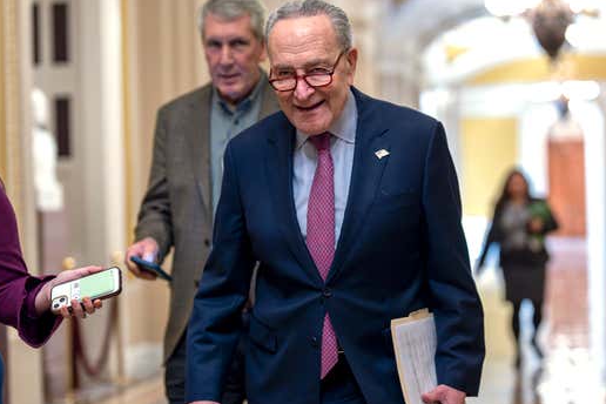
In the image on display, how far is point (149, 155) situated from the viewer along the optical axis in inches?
405

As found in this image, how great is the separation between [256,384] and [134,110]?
7.22 metres

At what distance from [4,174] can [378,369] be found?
13.4 ft

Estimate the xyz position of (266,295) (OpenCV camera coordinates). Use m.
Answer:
(-0.09, 0.22, 3.07)

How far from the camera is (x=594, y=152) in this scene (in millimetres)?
33974

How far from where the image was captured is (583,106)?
33.6 m

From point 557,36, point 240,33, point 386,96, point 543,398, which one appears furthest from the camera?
point 386,96

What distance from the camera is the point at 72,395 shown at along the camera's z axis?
27.9 ft

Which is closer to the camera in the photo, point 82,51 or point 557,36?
point 82,51

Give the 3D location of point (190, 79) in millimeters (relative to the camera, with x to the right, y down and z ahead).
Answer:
(-898, -983, 10341)

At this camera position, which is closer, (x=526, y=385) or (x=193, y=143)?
(x=193, y=143)

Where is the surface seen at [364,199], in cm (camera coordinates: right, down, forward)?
(14, -1, 295)

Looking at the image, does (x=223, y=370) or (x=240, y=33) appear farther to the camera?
(x=240, y=33)

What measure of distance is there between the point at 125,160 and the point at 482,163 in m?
26.2

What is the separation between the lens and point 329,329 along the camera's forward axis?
2956 millimetres

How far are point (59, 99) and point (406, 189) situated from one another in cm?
704

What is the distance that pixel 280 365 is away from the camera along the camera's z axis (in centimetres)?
299

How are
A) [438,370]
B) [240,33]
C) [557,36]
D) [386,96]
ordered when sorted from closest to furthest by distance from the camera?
[438,370], [240,33], [557,36], [386,96]

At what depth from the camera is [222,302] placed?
3.14 meters

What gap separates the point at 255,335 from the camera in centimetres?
307

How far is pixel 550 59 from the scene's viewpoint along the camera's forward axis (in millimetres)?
14586

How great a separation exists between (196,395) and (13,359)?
3.83 m

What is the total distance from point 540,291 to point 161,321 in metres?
2.98
